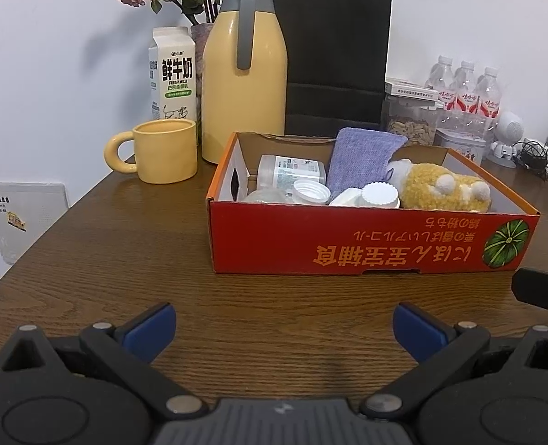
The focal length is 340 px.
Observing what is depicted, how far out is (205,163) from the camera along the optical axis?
0.552 meters

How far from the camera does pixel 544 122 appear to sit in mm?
687

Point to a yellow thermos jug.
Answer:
(243, 71)

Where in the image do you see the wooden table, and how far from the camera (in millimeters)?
[114, 235], 345 millimeters

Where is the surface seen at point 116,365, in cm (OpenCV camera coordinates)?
(-3.9, 3.5, 7.2)

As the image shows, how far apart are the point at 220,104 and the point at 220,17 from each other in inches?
5.64

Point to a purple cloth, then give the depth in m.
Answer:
[355,159], 0.404 m

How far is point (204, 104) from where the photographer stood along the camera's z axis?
51.7cm

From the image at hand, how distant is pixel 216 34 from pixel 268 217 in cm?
35.2

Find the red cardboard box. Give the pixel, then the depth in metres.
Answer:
(359,244), 0.280 metres

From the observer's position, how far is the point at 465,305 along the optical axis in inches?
10.34

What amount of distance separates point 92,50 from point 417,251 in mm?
834

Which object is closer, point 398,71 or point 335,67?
point 335,67

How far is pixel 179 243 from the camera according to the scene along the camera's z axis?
1.110 ft

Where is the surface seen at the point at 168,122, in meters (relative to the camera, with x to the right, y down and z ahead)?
(-0.168, -0.158, 0.509)

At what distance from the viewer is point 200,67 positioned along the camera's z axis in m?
0.579

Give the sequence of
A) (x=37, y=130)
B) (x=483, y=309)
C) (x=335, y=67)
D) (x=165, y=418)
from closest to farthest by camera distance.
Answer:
(x=165, y=418), (x=483, y=309), (x=335, y=67), (x=37, y=130)

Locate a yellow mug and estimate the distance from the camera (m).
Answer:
(163, 150), 0.448 m

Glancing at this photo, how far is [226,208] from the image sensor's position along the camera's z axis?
10.28 inches

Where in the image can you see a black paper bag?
(337, 52)

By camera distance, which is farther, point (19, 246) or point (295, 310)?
point (19, 246)

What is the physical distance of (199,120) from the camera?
62.5cm

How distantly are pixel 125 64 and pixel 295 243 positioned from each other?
0.688 metres
